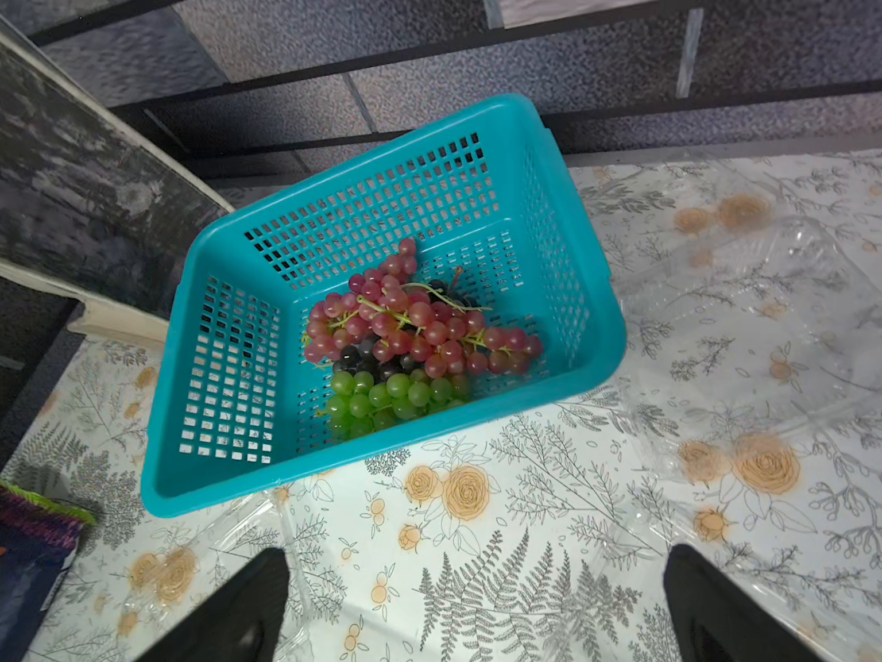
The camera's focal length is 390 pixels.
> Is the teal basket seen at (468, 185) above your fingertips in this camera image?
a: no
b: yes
b
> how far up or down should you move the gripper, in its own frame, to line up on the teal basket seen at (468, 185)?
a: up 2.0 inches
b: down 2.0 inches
a
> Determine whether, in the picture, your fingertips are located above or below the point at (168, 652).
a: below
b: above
b
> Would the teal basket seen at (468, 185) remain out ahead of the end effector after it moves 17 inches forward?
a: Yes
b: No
b
